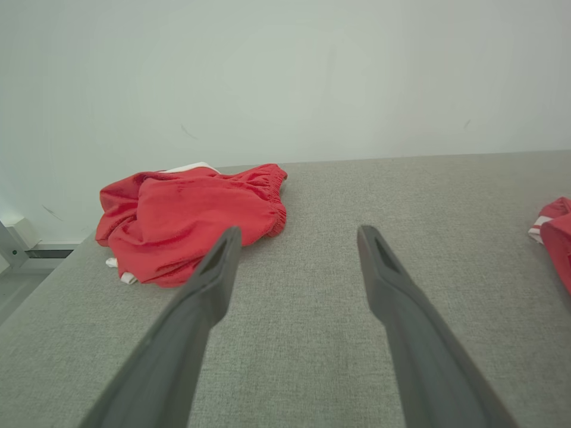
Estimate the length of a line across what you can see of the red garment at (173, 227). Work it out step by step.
True size: about 19.7 cm
Opposite edges: (96, 234), (285, 218)
Apparent size = sqrt((285 - 96)^2 + (234 - 218)^2) = 190 px
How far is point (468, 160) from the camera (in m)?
0.412
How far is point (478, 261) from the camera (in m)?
0.244
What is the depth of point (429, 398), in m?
0.065
